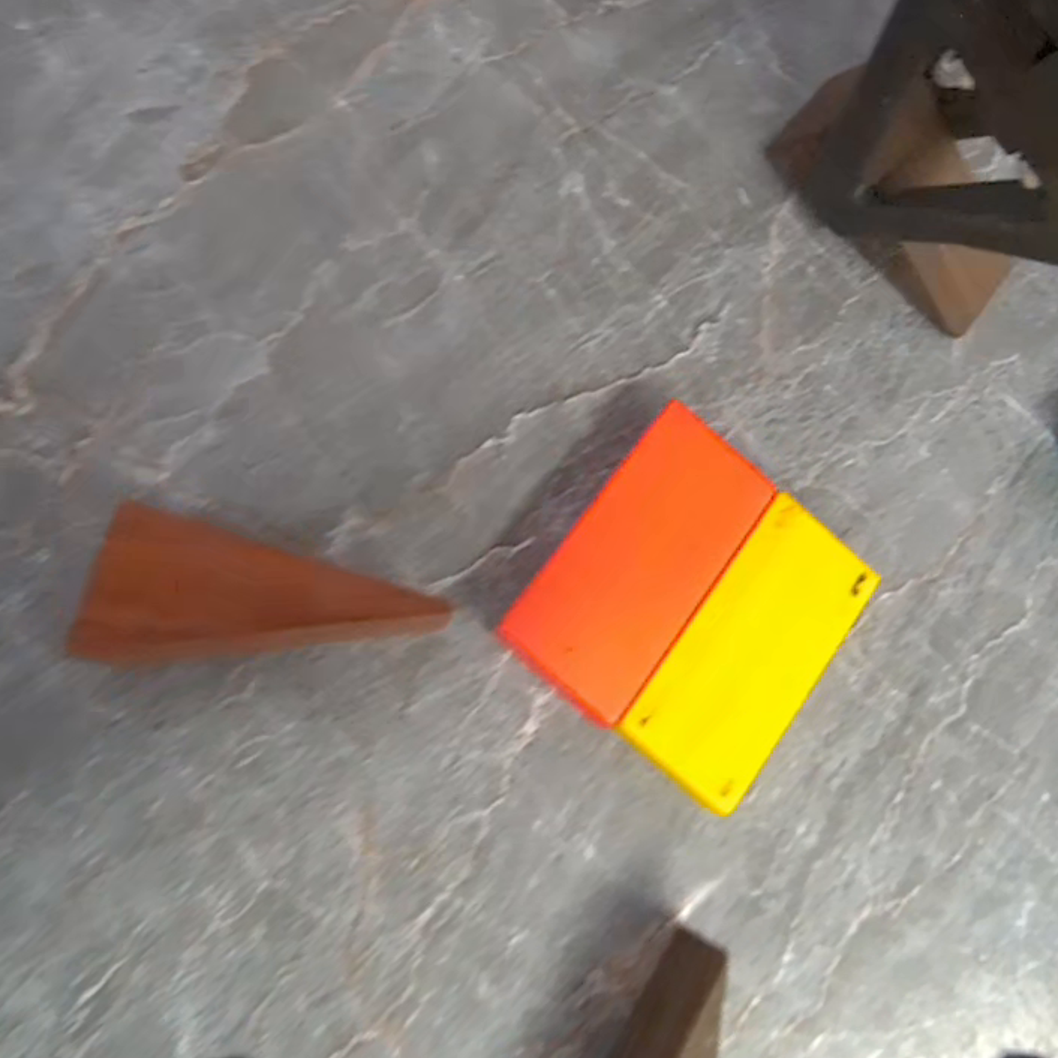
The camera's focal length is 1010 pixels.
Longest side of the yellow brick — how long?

5.8 centimetres

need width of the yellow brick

2.8 centimetres

